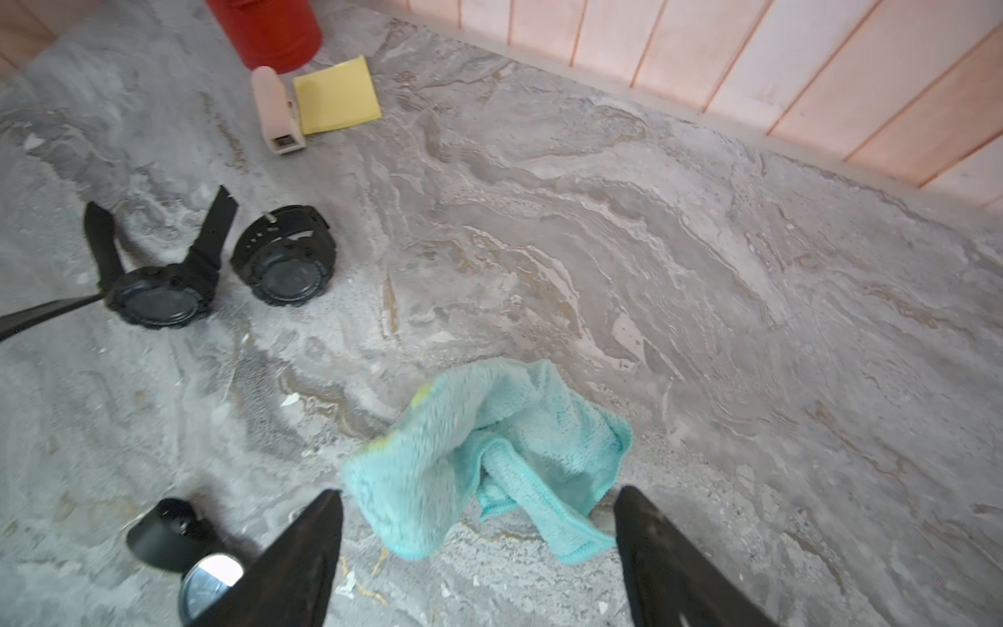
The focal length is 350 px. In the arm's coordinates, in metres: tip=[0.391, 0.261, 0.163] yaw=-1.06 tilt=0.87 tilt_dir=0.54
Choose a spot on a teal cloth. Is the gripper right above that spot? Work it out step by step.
Teal cloth: at (488, 434)
Going straight down, the gripper lands at: (497, 488)
Gap right in the picture ≈ -0.005 m
Gap up in the picture ≈ 0.028 m
Picture right, in the arm's axes = (cos(yaw), sin(yaw)) = (cos(-1.06), sin(-1.06)) = (0.489, -0.872)
Picture up, in the arm's axes = (-sin(yaw), cos(yaw)) = (0.872, 0.489)
Move = gap right · picture right + gap up · picture up = -0.005 · (0.489, -0.872) + 0.028 · (0.872, 0.489) = (0.022, 0.018) m
New position = tip + move = (0.391, 0.261) + (0.022, 0.018) = (0.413, 0.279) m
Distance to move = √(0.022² + 0.018²) = 0.028 m
Lined up (within 0.02 m)? 0.028 ≥ 0.02, so no
